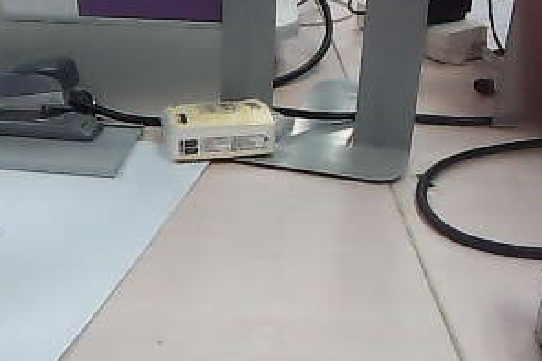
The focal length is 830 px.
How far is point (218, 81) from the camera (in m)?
0.664
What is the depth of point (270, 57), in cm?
64.0
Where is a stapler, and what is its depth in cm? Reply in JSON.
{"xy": [22, 101], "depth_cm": 63.9}
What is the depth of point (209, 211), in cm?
54.0
